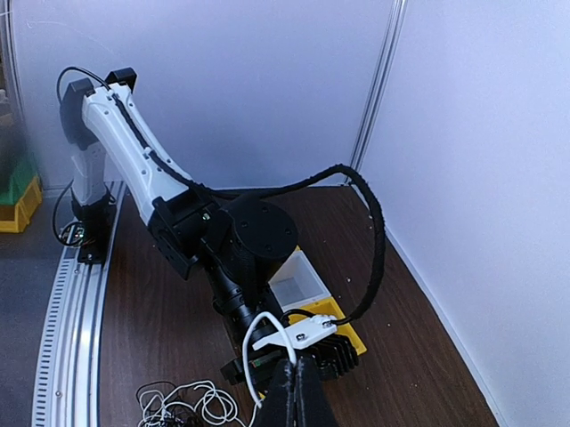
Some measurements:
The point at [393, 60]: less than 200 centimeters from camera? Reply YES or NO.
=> YES.
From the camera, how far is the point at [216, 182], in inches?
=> 35.3 inches.
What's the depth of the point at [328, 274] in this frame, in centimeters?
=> 66.8 centimeters.
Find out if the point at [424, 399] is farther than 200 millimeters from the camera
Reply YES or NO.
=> YES.
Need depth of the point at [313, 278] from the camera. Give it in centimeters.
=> 55.9 centimeters.
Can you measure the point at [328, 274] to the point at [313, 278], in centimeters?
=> 11.9 centimeters.
